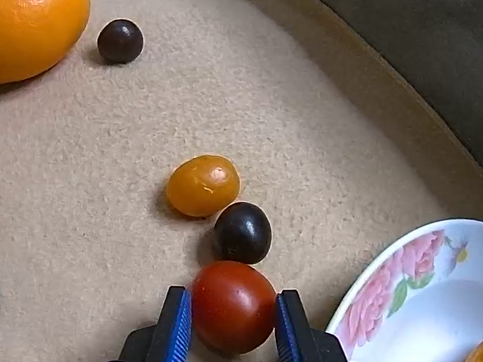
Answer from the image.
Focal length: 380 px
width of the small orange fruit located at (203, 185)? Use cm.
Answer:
The small orange fruit located at (203, 185) has a width of 3.0 centimeters.
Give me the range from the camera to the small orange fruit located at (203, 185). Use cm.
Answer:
The small orange fruit located at (203, 185) has a depth from the camera of 14.4 centimeters.
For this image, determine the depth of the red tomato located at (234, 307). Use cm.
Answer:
Relative to the camera, the red tomato located at (234, 307) sits at a depth of 11.7 centimeters.
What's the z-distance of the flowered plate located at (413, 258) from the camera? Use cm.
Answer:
The camera sees the flowered plate located at (413, 258) at a depth of 13.7 centimeters.
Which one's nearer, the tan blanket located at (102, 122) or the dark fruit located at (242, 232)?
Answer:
Checking the tan blanket located at (102, 122) against the dark fruit located at (242, 232), the one with less depth is the dark fruit.
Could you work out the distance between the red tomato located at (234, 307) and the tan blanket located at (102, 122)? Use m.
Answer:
The direct distance between the red tomato located at (234, 307) and the tan blanket located at (102, 122) works out to 0.105 meters.
